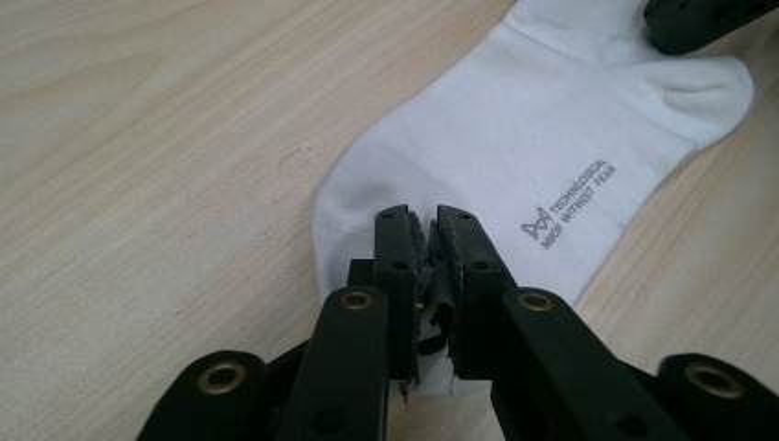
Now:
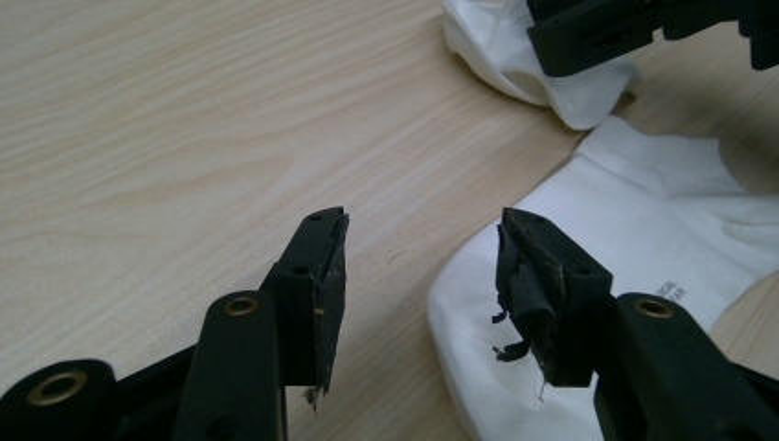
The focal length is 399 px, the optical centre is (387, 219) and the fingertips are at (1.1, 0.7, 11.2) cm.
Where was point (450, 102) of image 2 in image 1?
out of view
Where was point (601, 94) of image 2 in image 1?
out of view
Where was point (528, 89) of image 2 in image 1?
out of view
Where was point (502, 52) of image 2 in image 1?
out of view
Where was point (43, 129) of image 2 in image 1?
out of view
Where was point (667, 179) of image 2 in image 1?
[605, 47]
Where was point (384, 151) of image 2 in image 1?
[278, 38]
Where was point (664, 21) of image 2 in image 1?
out of view
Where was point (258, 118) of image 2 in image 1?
[121, 9]
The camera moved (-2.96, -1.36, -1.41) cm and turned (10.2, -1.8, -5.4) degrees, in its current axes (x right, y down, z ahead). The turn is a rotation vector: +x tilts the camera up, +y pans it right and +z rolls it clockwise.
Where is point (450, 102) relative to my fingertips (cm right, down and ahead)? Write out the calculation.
Match in image 1: out of view, so can't triangulate
Depth by eye ≈ 19.1 cm
Right of the camera = (x - centre x) · depth / focal length = (450 - 387) · 19.1 / 399 = 3.0 cm
Down from the camera = (y - centre y) · depth / focal length = (102 - 219) · 19.1 / 399 = -5.6 cm
Offset = (right, down, depth) - fingertips = (3.0, -5.6, 19.1) - (1.1, 0.7, 11.2) = (1.9, -6.3, 7.9) cm
Would the fingertips close on that exact spot? no
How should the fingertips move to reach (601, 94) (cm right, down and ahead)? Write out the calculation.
Match in image 1: out of view, so can't triangulate
Depth by eye ≈ 18.8 cm
Right of the camera ≈ 10.2 cm
Down from the camera ≈ -6.0 cm
Offset = (right, down, depth) - fingertips = (10.2, -6.0, 18.8) - (1.1, 0.7, 11.2) = (9.1, -6.7, 7.6) cm
Would the fingertips close on that exact spot? no
